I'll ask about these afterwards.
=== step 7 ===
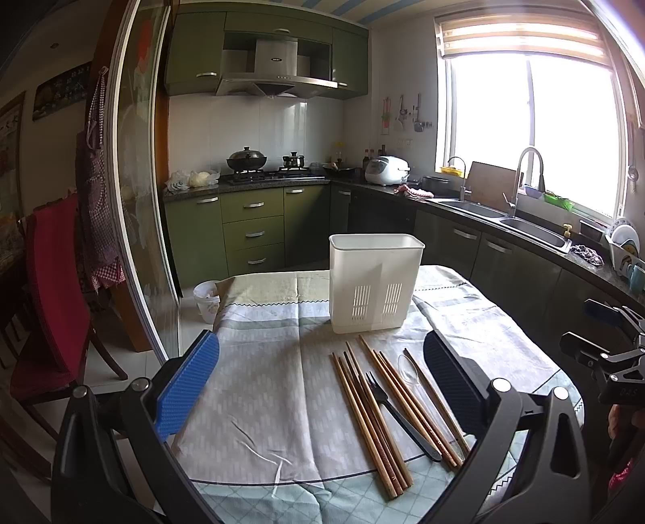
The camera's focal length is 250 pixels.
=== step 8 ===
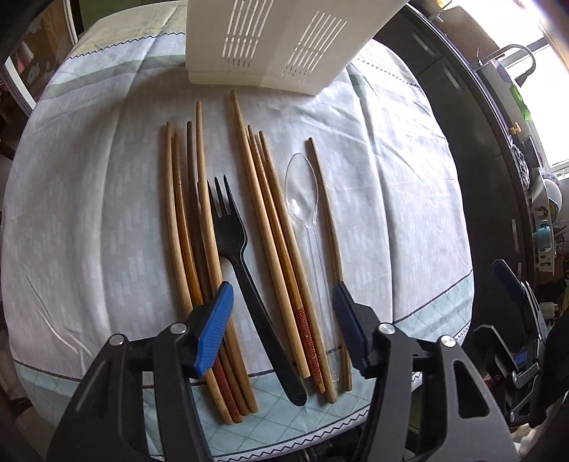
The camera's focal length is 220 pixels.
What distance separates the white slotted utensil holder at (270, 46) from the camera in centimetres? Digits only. 12.0
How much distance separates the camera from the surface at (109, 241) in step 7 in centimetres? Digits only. 78.3
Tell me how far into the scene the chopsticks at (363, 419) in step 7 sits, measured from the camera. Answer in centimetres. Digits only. 25.7
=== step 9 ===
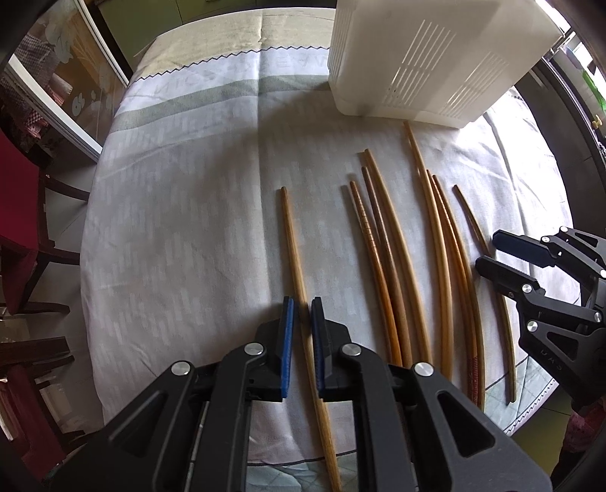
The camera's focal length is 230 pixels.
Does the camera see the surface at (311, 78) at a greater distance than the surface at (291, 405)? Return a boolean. True
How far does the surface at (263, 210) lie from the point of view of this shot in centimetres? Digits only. 13.7
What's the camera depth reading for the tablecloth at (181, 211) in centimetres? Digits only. 13.4
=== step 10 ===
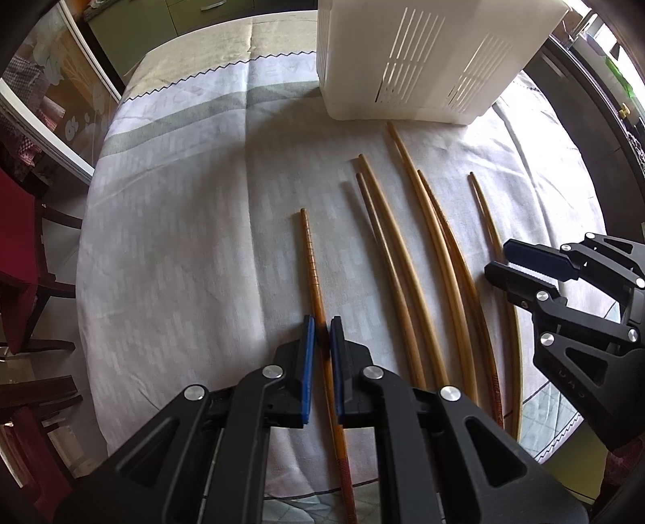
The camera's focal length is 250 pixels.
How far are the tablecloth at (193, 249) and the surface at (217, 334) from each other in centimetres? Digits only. 5.1
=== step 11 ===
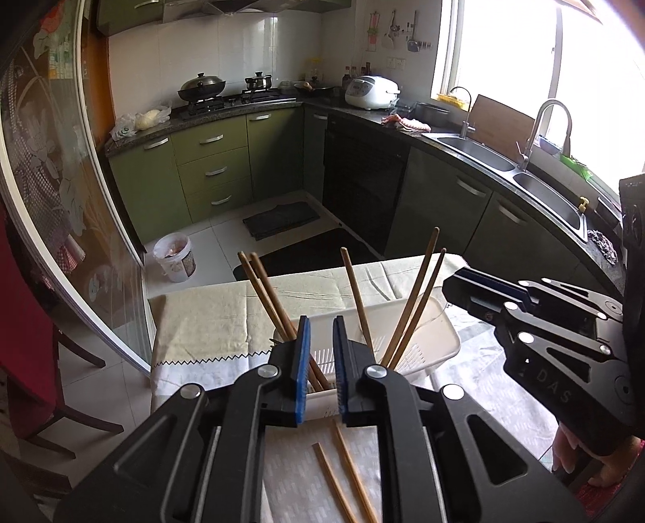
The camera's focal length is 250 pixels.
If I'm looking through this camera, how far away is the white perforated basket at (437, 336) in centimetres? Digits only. 18.5
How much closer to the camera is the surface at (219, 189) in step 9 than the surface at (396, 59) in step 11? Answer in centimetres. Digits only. 104.9
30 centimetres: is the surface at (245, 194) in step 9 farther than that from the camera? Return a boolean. False
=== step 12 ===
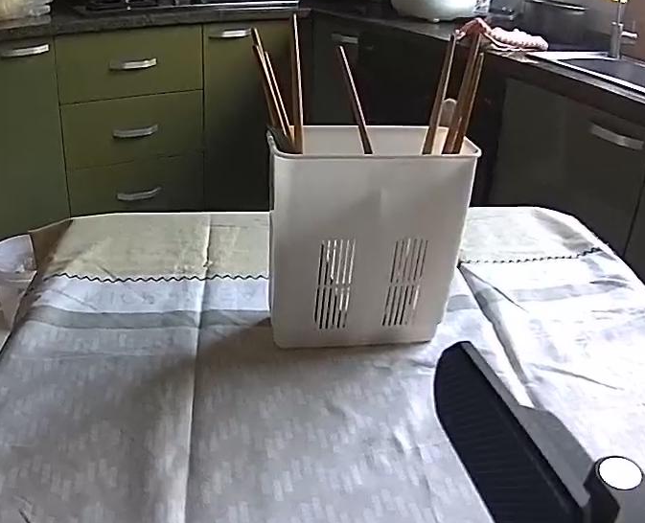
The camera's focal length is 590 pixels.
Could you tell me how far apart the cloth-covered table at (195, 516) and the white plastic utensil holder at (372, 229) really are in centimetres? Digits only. 21.8
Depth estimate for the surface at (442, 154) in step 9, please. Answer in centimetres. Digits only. 15.4
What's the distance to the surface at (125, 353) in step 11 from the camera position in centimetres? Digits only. 62.1
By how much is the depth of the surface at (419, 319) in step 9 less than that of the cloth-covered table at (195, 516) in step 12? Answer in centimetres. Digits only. 18.1
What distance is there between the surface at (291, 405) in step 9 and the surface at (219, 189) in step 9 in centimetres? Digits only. 14.2
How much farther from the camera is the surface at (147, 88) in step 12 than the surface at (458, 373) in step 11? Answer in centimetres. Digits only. 142.7
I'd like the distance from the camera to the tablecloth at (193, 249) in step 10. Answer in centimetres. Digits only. 13.3
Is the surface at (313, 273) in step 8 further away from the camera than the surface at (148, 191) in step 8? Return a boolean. True
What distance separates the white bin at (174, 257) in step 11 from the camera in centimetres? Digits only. 118.4
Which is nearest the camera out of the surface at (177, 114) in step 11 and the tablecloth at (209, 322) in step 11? tablecloth at (209, 322) in step 11
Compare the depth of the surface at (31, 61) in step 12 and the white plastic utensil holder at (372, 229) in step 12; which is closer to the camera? white plastic utensil holder at (372, 229) in step 12
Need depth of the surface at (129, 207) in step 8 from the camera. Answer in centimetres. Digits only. 12.4
